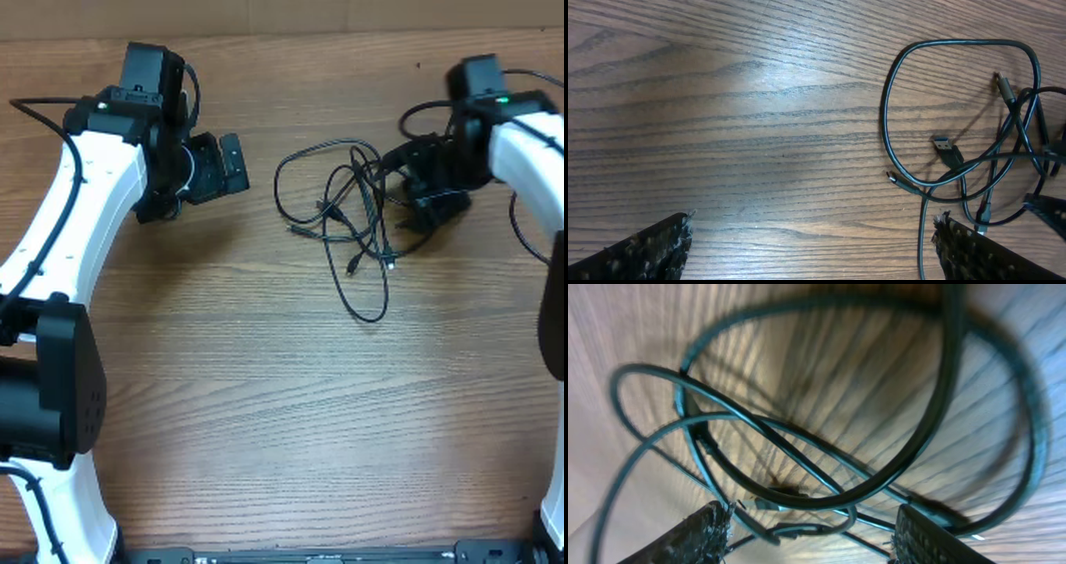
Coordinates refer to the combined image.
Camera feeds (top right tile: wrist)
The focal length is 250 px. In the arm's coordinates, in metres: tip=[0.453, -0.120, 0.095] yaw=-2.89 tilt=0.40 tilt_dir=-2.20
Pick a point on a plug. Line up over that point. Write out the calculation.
Plug: pixel (945, 148)
Where the gripper would land: (774, 159)
Offset right in the image ≈ 0.152 m
Offset up in the image ≈ 0.000 m
Image right, in the arm's axes = (cos(yaw), sin(yaw)) = (cos(-2.89), sin(-2.89)) = (-0.969, -0.249)
Image up, in the arm's axes = (-sin(yaw), cos(yaw)) = (0.249, -0.969)
Move = offset right × image right + offset up × image up = 0.152 × (-0.969, -0.249) + 0.000 × (0.249, -0.969) = (-0.147, -0.038) m
Target = tip + move = (0.453, -0.120) + (-0.147, -0.038) = (0.306, -0.158) m
Length of the move = √((-0.147)² + (-0.038)²) = 0.152 m
Lined up already (within 0.02 m)? 0.152 ≥ 0.02, so no
